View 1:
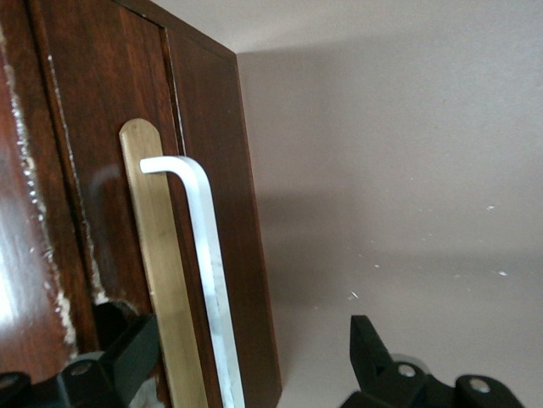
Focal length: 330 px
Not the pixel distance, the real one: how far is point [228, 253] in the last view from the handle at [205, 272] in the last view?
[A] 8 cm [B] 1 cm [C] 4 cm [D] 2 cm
A
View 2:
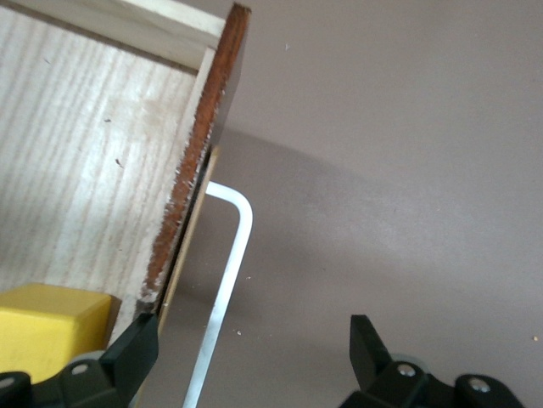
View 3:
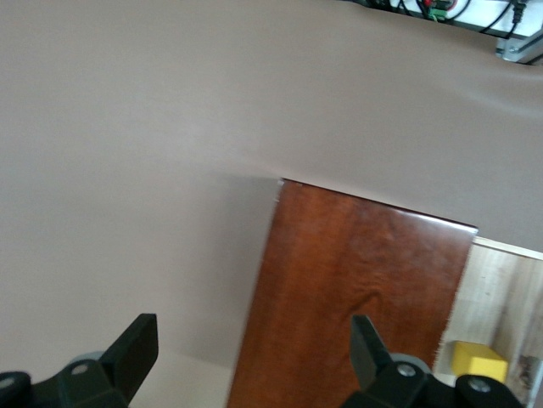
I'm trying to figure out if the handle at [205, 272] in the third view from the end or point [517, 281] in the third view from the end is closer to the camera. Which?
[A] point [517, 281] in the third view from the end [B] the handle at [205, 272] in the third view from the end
B
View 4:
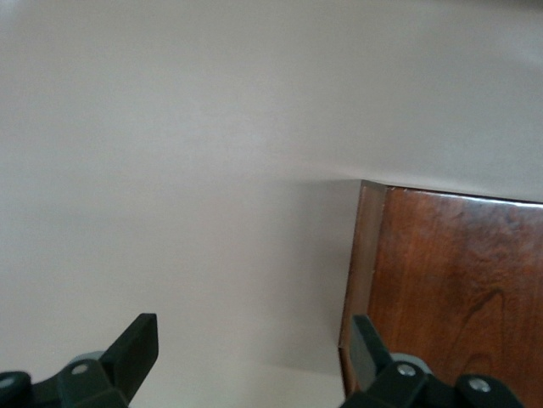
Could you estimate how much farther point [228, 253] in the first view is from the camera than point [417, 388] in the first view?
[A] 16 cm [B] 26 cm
A
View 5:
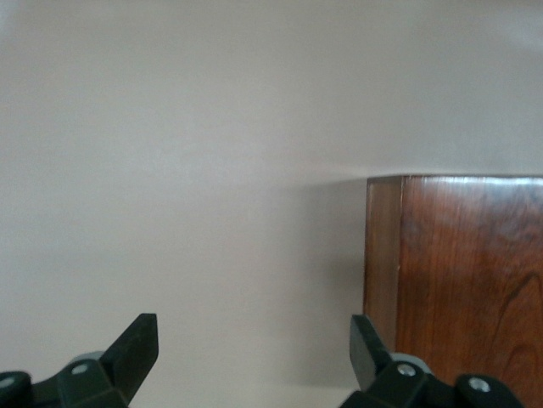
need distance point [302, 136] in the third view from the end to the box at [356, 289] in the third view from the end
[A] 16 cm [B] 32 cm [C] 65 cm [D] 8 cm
B
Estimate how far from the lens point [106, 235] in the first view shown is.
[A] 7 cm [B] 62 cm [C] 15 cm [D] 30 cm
C
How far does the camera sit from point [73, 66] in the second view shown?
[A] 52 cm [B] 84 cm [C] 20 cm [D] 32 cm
C
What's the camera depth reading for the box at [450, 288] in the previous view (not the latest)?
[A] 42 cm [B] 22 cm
A
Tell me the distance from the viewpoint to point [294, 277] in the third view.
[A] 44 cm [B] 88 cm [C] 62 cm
A
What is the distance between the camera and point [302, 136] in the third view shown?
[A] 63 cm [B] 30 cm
A
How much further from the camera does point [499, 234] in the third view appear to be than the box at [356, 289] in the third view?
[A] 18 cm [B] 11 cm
A
